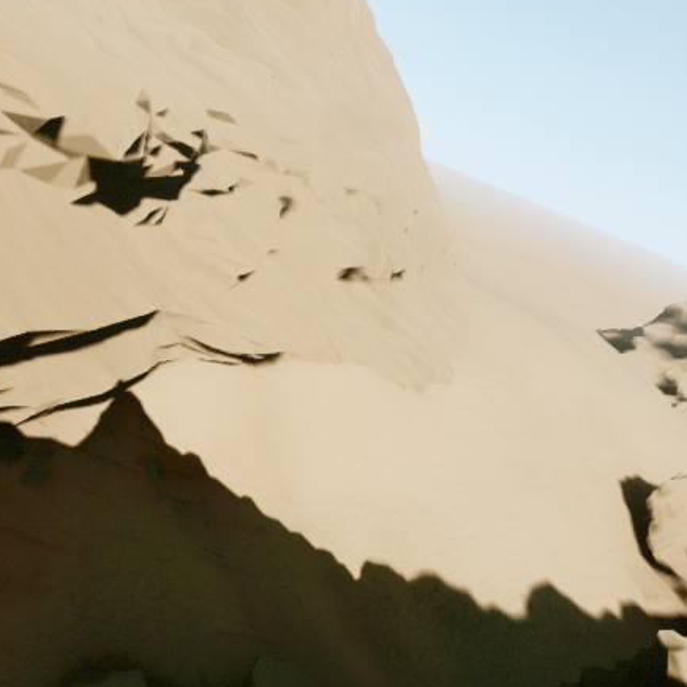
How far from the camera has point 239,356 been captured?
1985cm

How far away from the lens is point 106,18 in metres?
14.3

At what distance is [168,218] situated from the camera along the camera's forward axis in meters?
17.9

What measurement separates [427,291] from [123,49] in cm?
2555

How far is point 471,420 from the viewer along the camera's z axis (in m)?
30.7

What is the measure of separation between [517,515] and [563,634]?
5.57 meters

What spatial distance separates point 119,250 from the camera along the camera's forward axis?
14930 millimetres

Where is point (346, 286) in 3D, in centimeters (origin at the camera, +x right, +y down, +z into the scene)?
(10, -298, 2647)

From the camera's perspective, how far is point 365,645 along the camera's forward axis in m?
17.5

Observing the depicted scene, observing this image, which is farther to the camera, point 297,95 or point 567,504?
point 567,504

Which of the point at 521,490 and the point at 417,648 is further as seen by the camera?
the point at 521,490

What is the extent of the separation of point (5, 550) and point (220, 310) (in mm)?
10091

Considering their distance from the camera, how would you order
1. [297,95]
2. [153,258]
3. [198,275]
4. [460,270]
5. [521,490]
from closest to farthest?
[153,258] < [198,275] < [297,95] < [521,490] < [460,270]

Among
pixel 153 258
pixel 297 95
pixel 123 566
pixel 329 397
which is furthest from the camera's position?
pixel 329 397

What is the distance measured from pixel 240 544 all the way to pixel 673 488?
2680 cm

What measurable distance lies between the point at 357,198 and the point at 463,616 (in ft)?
63.4

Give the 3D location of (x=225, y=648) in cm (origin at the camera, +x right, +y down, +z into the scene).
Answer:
(-316, 806, 1327)

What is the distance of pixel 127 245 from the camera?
1538 centimetres

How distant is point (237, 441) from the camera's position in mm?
19403

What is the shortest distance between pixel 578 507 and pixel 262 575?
20889 millimetres

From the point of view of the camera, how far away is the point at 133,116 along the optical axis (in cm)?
1257

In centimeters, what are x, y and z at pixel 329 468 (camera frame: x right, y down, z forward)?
(-69, 562, 2284)

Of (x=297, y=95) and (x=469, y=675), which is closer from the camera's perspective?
(x=469, y=675)
